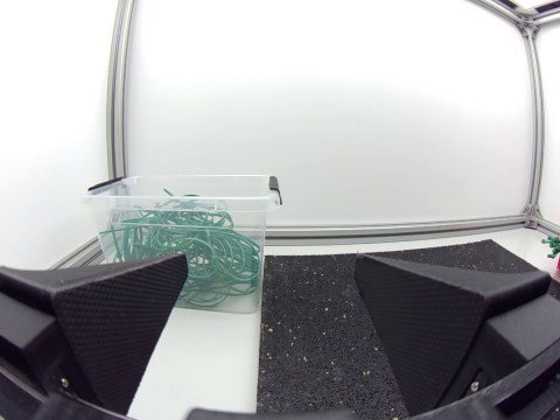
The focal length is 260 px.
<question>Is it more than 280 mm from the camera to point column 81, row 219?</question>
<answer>yes</answer>
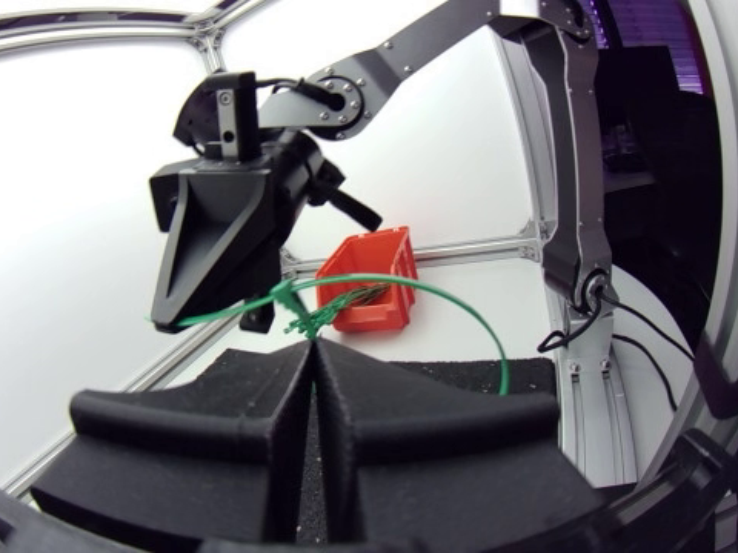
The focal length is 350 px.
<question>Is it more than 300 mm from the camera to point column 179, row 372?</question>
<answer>yes</answer>
